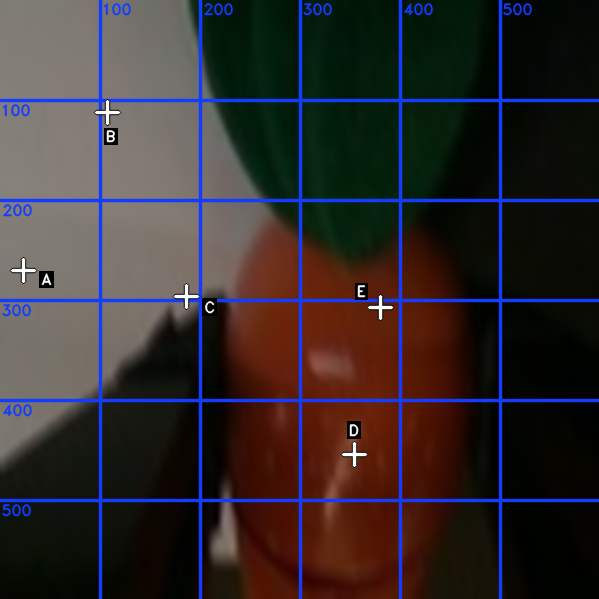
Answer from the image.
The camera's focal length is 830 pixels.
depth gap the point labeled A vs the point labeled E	4.8 centimeters.
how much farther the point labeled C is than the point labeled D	4.6 centimeters.
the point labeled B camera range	13.3 centimeters.
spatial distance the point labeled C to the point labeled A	3.1 centimeters.
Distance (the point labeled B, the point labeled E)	5.6 centimeters.
